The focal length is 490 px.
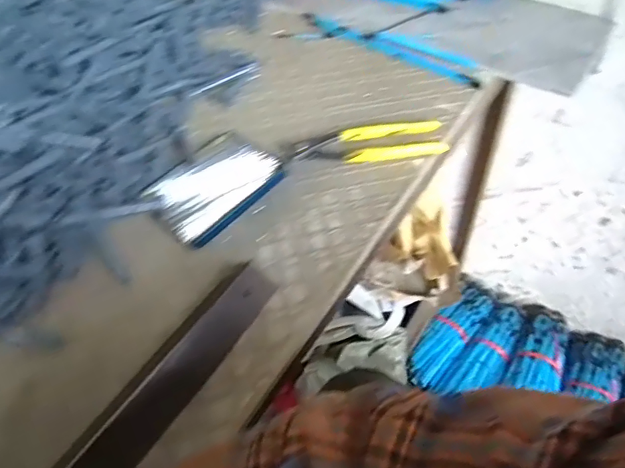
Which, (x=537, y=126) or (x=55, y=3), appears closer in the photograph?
(x=55, y=3)

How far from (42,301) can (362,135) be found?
34.4cm

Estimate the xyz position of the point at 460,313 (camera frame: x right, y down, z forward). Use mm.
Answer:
(342, 181, 1125)

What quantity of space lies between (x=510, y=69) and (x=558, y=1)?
14.9 centimetres

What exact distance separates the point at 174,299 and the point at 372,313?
62.9 centimetres

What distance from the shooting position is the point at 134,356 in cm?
41.9

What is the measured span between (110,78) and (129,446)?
393mm

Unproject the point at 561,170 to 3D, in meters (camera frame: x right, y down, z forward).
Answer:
(0.450, -0.116, 0.859)

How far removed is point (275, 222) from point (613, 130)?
60.4cm

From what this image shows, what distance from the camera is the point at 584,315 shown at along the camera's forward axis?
1085 millimetres

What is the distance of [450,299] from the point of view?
100.5 centimetres

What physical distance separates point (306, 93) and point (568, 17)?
37.9 centimetres

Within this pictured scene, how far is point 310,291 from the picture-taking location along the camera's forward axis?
430 mm

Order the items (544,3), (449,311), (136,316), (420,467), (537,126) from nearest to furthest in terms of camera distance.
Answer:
(420,467), (136,316), (544,3), (537,126), (449,311)

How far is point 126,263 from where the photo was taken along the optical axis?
0.45 metres

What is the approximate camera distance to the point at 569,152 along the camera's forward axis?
2.715ft

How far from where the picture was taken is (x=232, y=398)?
1.241ft

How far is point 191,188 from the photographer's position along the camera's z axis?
49.9 centimetres

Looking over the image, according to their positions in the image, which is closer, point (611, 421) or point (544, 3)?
point (611, 421)

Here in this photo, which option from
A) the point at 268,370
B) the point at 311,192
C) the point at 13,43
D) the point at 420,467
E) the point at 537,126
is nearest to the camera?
the point at 420,467

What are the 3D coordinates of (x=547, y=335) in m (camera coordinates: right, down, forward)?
(0.526, 0.225, 1.088)

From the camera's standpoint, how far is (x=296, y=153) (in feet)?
1.71
